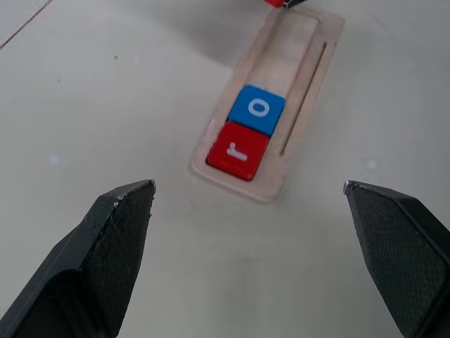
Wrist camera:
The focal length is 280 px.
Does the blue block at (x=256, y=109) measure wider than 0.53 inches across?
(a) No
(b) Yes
b
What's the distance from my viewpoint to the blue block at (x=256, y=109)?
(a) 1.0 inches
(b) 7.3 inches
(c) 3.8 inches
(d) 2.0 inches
b
